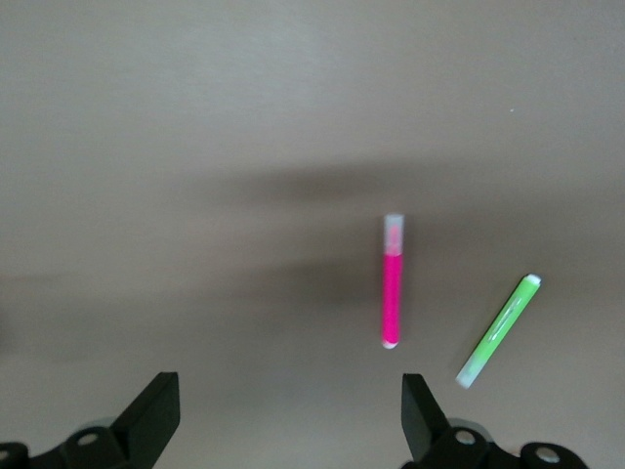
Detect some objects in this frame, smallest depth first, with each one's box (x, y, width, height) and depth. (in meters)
1. pink marker: [382, 214, 22, 135]; 0.331 m
2. green marker: [456, 275, 85, 113]; 0.348 m

